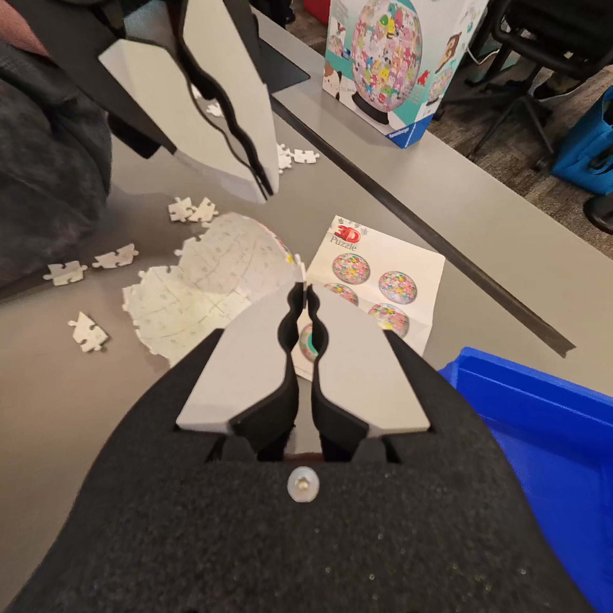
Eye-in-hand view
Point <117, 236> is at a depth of 30 centimeters.
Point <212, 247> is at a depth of 20 centimeters.
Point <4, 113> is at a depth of 17 centimeters.
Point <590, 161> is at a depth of 126 centimeters.
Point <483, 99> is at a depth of 149 centimeters.
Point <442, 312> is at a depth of 29 centimeters.
